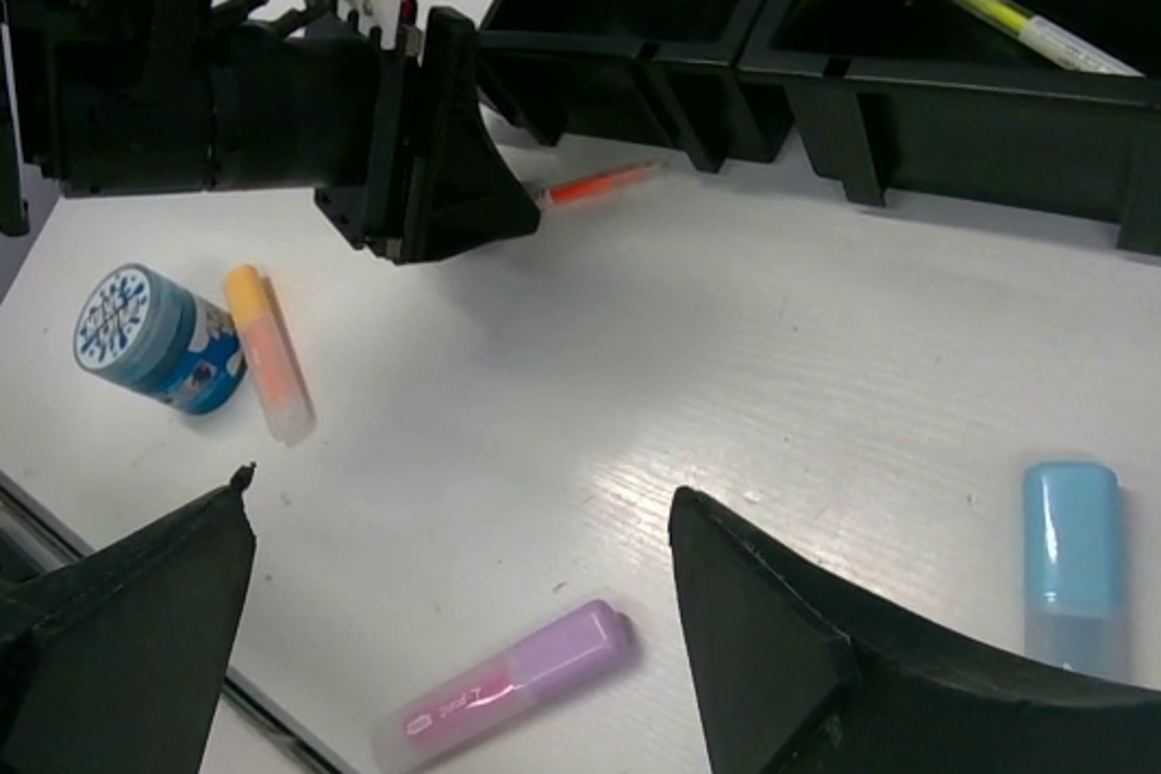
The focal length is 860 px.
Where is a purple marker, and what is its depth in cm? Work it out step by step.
Pixel: (585, 644)
Endpoints: (485, 662), (514, 718)
Size in the image = √((514 - 485)² + (718 - 662)²) = 63 px
True size ≈ 2.3 cm
Depth = focal length · true size / size in the image = 860 · 2.3 / 63 = 31.4 cm
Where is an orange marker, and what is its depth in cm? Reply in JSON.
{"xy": [270, 361], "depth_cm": 45.8}
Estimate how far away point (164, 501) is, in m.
0.48
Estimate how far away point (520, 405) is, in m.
0.38
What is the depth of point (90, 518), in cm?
51.7
